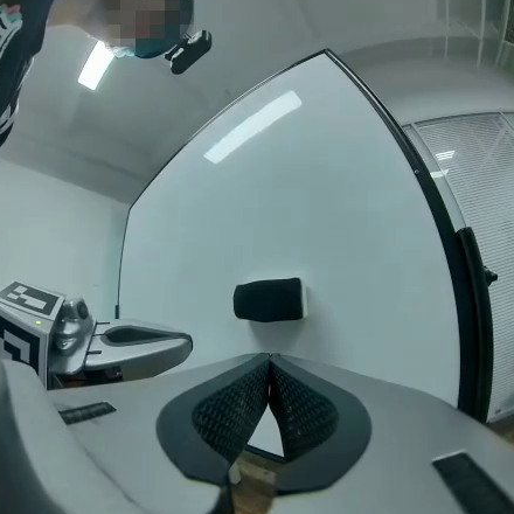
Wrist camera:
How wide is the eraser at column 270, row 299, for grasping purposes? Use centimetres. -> About 5.3 cm, judging by the image.
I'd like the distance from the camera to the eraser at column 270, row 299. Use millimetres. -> I'd estimate 218 mm.
